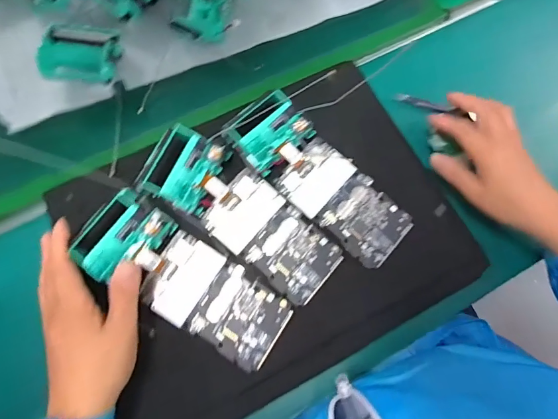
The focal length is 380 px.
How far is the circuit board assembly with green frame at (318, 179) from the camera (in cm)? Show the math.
Edge pixels: (243, 109), (391, 253)
Physical span ≈ 19.7 cm
Span in the image = √((391 − 243)² + (253 − 109)²) = 206 px
Distance from the camera = focal length × physical span / span in the image = 380 × 19.7 / 206 = 36.3 cm
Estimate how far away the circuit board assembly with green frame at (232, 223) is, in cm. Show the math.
Edge pixels: (156, 145), (326, 281)
Physical span ≈ 19.9 cm
Span in the image = √((326 − 156)² + (281 − 145)²) = 218 px
Distance from the camera = focal length × physical span / span in the image = 380 × 19.9 / 218 = 34.7 cm
